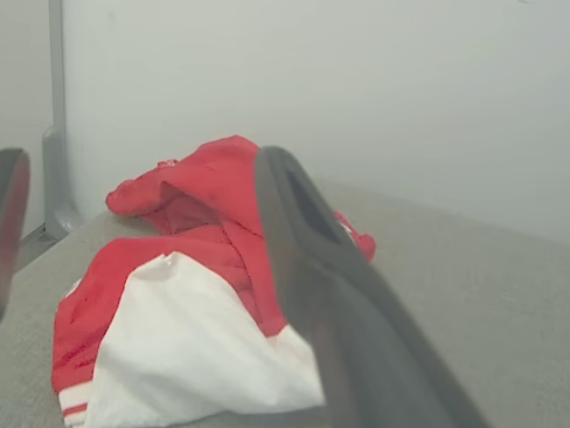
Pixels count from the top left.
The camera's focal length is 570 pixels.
The camera's distance to the surface at (x=261, y=110) comes out to 77 centimeters.
The 3D distance between the surface at (x=534, y=274) and the surface at (x=282, y=419) comes to 24 centimeters.
The estimated depth of the surface at (x=133, y=306) from the camera is 30 centimeters.
The surface at (x=282, y=419) appears at a camera distance of 32 centimeters.
In camera coordinates, the surface at (x=534, y=274) has a depth of 46 centimeters.
The estimated depth of the surface at (x=255, y=269) from the camera is 34 centimeters.
Along the camera's viewing axis, the surface at (x=492, y=96) is 67 centimeters out.
